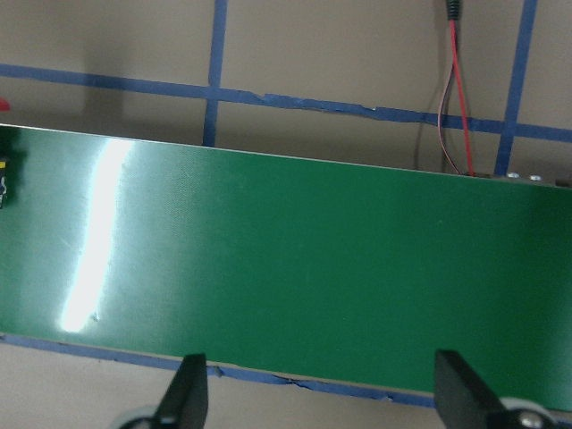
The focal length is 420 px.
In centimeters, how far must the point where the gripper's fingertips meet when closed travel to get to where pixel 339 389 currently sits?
23.3

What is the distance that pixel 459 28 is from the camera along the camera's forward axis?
12.59 inches

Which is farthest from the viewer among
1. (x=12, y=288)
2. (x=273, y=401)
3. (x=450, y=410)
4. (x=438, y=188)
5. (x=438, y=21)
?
(x=273, y=401)

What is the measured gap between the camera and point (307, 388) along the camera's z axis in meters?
0.371

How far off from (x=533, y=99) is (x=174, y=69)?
28.6 centimetres

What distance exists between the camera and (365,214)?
0.276 m

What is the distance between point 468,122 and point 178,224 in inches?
9.33

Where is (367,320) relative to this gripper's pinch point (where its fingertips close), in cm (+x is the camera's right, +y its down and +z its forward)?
(4.3, 1.5, 12.5)

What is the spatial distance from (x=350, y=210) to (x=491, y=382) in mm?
154

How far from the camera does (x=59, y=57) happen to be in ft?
1.123

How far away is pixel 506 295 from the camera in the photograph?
0.278 metres

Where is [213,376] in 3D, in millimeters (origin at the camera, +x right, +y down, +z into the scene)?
(-67, 146, 375)

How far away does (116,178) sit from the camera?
283 mm

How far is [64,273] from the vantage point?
0.966ft

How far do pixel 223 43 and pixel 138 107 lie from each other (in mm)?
88

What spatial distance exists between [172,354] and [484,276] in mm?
222

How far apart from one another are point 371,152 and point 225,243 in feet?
0.462

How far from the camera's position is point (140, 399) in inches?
15.05

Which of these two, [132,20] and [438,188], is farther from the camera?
[132,20]

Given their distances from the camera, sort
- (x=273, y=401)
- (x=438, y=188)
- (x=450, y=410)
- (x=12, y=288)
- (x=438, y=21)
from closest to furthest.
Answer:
1. (x=450, y=410)
2. (x=438, y=188)
3. (x=12, y=288)
4. (x=438, y=21)
5. (x=273, y=401)

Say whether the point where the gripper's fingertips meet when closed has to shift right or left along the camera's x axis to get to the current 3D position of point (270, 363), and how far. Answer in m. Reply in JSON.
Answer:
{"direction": "left", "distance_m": 0.024}

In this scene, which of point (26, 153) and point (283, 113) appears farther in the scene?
point (283, 113)

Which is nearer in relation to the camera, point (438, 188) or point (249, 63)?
point (438, 188)

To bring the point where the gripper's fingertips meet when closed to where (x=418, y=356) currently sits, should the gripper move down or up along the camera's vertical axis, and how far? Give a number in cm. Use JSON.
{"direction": "down", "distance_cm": 4.0}

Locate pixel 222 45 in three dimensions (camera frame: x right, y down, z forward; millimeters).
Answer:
(-52, -136, 333)

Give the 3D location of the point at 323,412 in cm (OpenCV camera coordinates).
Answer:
(3.2, 17.8, 37.3)

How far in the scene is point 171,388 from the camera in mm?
124
